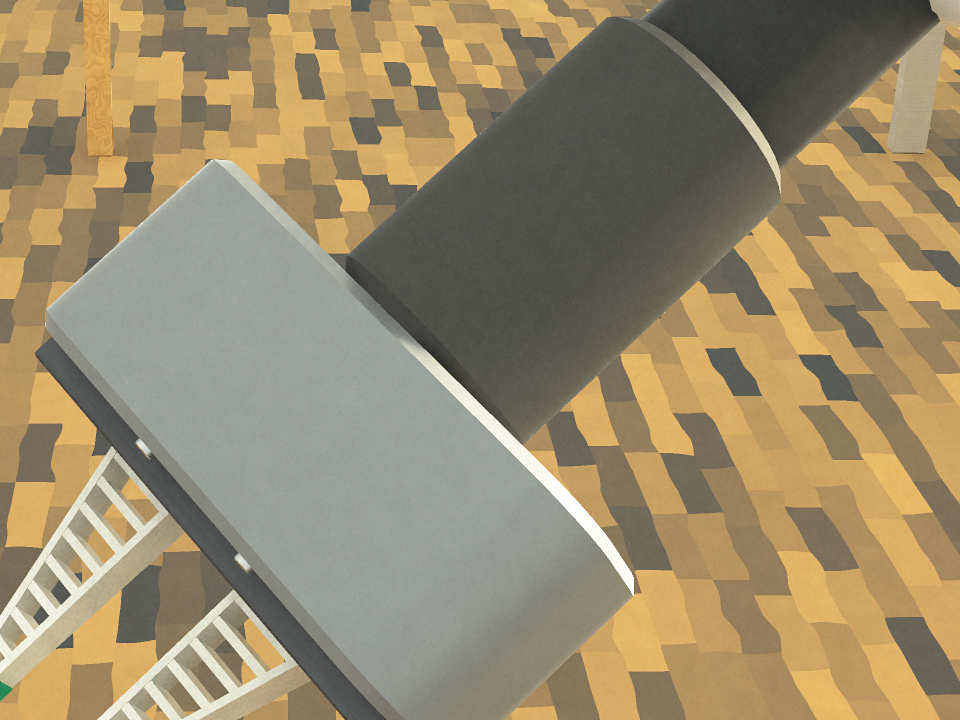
How far from the camera would you say the surface at x=595, y=252 is? (Unit: cm) -> ~37.0 centimeters.
How do the surface at x=233, y=90 and the surface at x=602, y=107 compare, which is closer to the camera? -> The surface at x=602, y=107.
Can you tell if the surface at x=515, y=527 is more than 20 centimeters away from the camera? Answer yes or no. -> Yes.
